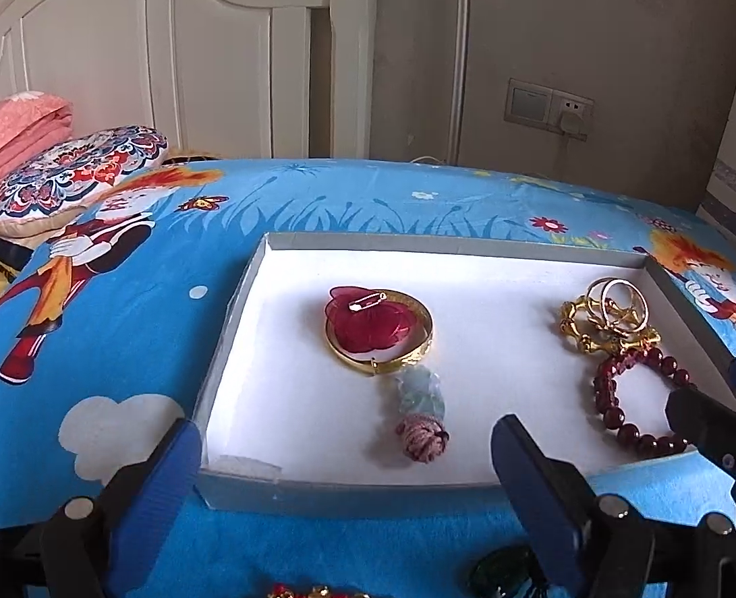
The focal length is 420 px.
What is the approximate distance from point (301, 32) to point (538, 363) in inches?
29.66

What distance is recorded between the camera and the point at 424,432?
0.16 metres

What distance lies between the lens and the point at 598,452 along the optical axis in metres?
0.17

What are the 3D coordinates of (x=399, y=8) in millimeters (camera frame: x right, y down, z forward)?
(68, -560, 659)

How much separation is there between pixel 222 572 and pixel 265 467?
0.05 meters

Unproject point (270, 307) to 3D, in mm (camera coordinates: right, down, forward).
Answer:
(-57, 5, 239)

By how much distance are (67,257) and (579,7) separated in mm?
886

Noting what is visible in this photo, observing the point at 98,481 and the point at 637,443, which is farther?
the point at 637,443

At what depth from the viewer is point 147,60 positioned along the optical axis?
75.8 cm

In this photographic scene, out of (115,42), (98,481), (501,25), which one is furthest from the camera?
(115,42)

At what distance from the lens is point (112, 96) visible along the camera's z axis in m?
0.82

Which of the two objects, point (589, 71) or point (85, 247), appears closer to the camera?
point (85, 247)

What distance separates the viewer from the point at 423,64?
71.5 centimetres

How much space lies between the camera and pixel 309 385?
0.20m

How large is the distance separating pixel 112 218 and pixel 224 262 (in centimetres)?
15.1

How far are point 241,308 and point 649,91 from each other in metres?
0.86

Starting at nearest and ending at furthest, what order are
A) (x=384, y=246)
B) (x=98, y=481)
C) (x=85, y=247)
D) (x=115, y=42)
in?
1. (x=98, y=481)
2. (x=384, y=246)
3. (x=85, y=247)
4. (x=115, y=42)

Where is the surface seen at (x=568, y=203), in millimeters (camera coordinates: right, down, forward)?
(233, -112, 436)

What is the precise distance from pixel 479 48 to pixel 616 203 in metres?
0.42

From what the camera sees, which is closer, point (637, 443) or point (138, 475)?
point (138, 475)

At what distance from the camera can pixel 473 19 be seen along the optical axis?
2.101 ft

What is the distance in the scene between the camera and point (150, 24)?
2.310 feet

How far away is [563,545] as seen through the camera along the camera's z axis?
6.5cm
